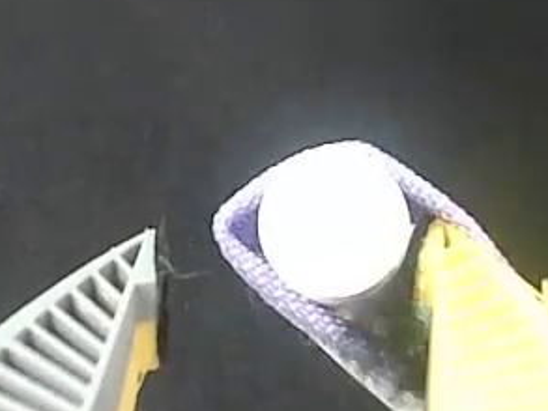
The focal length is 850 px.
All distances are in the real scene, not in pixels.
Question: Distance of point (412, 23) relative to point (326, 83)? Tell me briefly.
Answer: Estimated: 0.043 metres.

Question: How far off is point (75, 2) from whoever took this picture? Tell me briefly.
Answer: 0.339 metres or so.

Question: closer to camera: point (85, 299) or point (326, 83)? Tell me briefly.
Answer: Point (85, 299), I think.

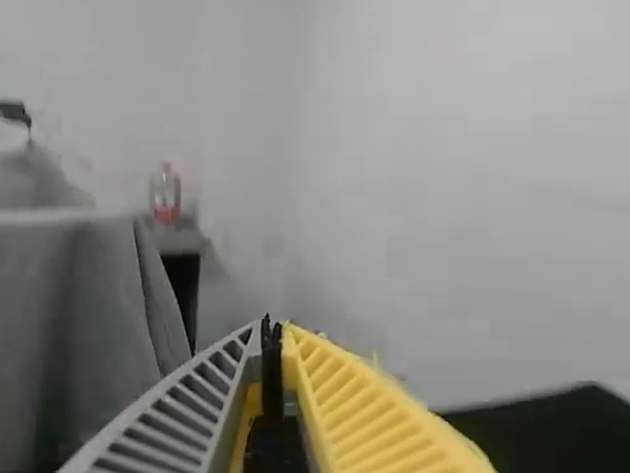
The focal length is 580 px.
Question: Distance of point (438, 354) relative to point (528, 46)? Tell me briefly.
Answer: Estimated: 0.583 metres.

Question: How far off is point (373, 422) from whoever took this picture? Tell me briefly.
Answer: 0.095 metres or so.

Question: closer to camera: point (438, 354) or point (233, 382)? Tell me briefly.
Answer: Point (233, 382), I think.

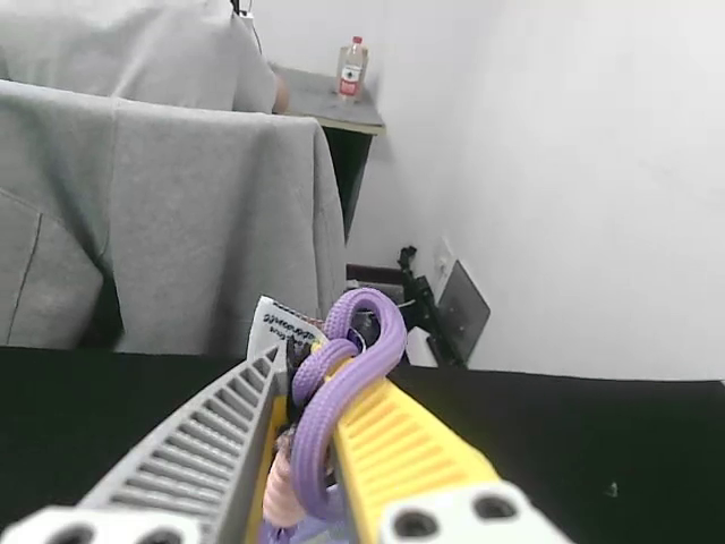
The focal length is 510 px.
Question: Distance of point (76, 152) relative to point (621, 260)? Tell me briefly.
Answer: Estimated: 0.891 metres.

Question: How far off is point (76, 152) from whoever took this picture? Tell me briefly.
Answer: 0.590 metres or so.

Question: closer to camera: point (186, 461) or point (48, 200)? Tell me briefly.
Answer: Point (186, 461), I think.

